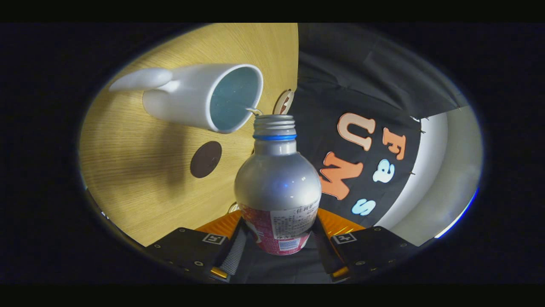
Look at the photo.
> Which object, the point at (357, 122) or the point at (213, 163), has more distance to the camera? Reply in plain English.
The farther one is the point at (357, 122).
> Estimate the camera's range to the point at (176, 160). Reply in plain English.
Roughly 19.6 centimeters.
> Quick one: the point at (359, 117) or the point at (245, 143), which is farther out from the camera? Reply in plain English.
Probably the point at (359, 117).
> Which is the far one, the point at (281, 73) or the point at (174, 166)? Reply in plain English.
The point at (281, 73), I'd say.
